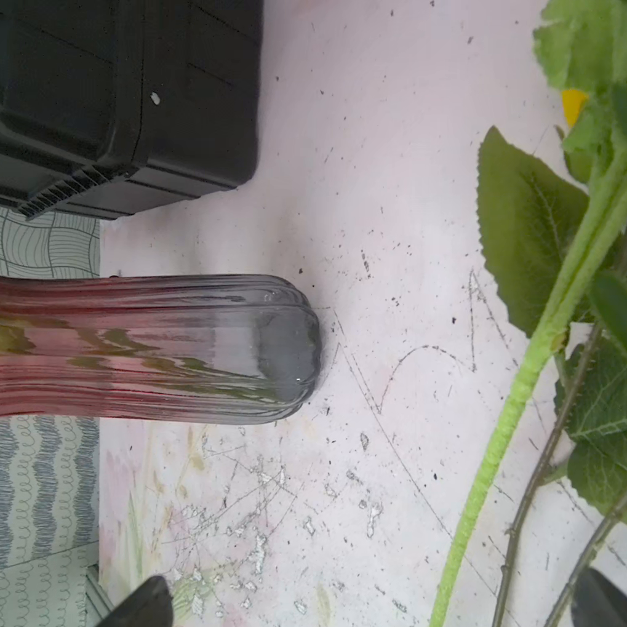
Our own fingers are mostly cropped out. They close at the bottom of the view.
Input: Are your fingers closer to the light green stem near (616, 195) or the black toolbox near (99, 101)?
Output: Should be the light green stem.
